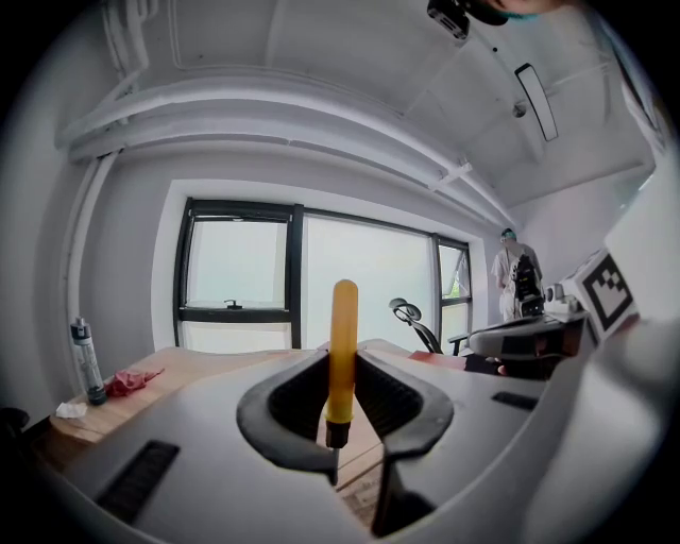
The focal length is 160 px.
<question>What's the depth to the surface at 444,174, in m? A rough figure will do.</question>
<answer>1.10 m.</answer>
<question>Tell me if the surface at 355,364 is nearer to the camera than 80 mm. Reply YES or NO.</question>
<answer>NO.</answer>
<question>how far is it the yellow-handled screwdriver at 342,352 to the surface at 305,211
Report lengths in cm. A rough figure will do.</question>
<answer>138 cm.</answer>
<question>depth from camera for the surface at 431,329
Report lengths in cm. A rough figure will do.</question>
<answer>182 cm.</answer>
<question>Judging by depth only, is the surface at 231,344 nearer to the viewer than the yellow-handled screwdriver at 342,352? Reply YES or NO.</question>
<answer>NO.</answer>
